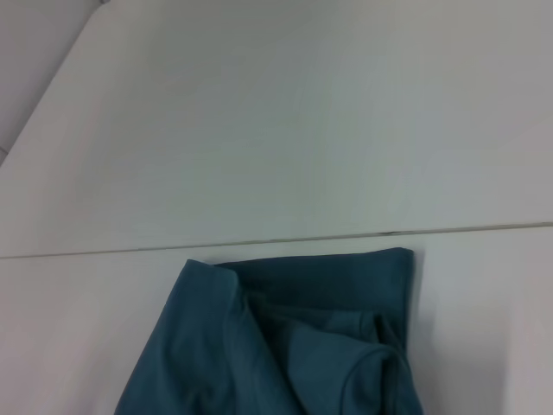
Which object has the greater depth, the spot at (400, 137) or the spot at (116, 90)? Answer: the spot at (116, 90)
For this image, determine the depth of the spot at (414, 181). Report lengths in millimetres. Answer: approximately 451 millimetres
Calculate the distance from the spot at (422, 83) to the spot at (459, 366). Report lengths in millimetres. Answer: approximately 282 millimetres
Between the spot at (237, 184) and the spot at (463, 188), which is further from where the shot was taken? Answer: the spot at (237, 184)
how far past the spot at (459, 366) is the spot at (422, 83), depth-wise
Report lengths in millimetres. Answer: approximately 167 millimetres
